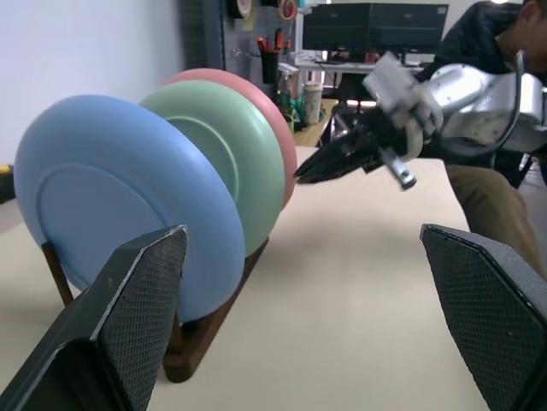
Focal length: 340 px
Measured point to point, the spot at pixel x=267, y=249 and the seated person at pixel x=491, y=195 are 27.2 in apart.
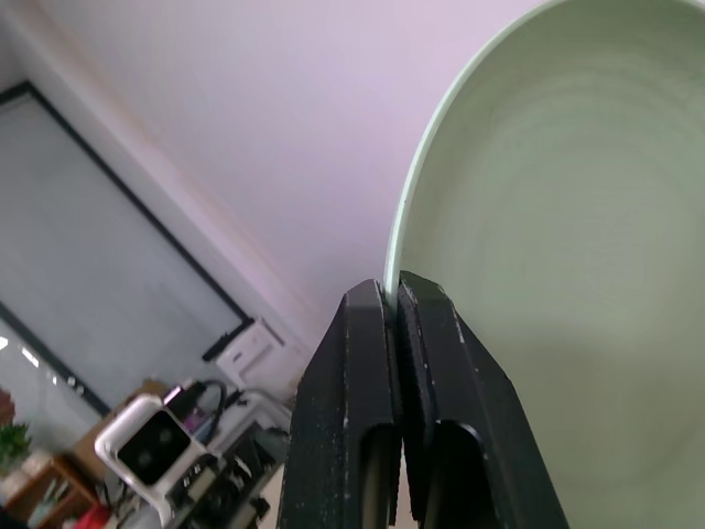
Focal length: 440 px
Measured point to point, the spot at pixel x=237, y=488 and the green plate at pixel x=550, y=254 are 9.8 in apart.
